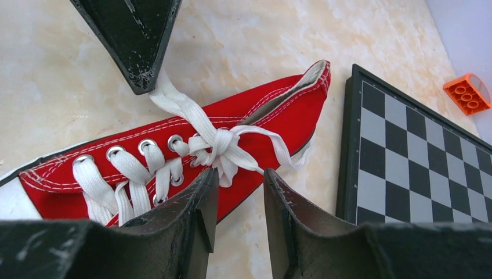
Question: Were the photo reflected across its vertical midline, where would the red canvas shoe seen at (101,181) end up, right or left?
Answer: right

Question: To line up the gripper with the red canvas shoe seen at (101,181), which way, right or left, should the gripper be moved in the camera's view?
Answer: left

